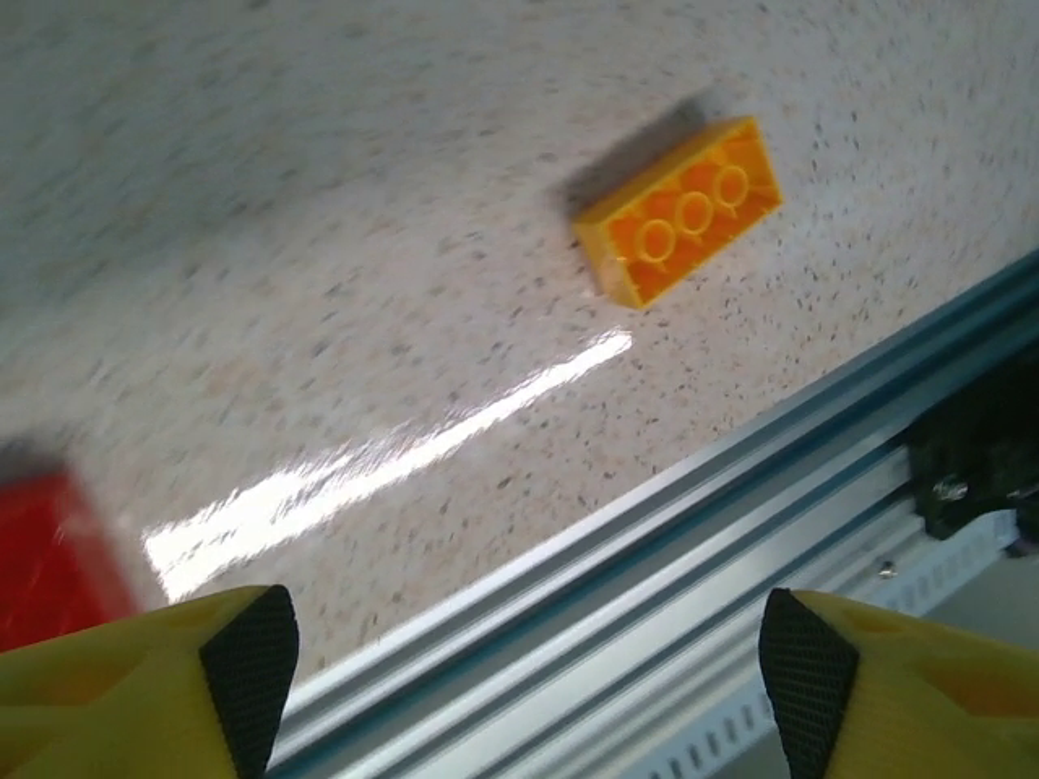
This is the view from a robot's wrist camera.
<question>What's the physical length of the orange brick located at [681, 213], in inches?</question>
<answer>3 inches</answer>
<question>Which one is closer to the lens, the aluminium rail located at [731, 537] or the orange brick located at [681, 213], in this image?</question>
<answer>the orange brick</answer>
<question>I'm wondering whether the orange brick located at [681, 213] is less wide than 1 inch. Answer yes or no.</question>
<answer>no</answer>
